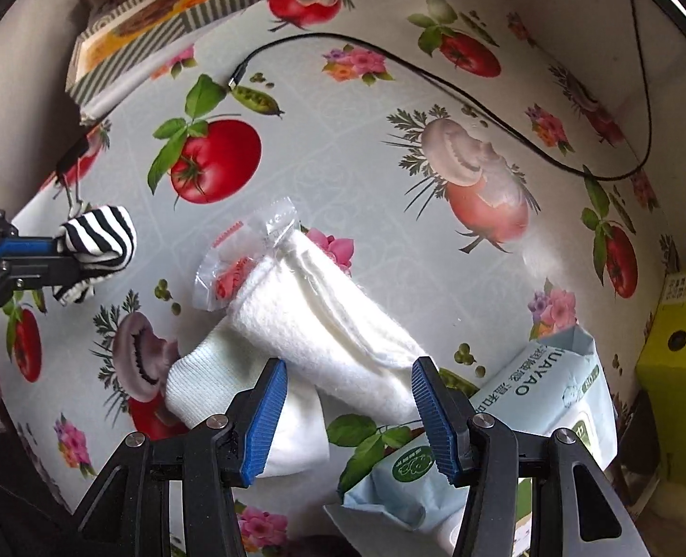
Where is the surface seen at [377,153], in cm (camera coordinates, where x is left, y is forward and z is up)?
(-2.2, 17.6, 8.1)

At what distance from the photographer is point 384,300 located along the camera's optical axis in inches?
6.34

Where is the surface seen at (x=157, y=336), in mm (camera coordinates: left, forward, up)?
(115, 152, -35)

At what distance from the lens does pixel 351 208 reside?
0.554ft

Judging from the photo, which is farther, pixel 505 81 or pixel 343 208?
pixel 505 81

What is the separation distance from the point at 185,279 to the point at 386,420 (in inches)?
5.53

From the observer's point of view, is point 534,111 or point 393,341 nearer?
point 393,341

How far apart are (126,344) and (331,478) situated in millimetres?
155

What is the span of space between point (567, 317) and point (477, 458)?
6.54 inches

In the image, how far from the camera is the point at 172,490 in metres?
0.134

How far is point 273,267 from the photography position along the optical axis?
11.2 centimetres

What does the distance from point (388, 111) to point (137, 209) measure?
0.191m

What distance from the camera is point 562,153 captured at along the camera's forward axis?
0.191 m

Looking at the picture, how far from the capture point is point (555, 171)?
186 millimetres

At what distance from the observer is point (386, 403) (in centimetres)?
12.8

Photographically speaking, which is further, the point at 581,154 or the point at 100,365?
the point at 581,154

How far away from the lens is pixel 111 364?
0.482 ft
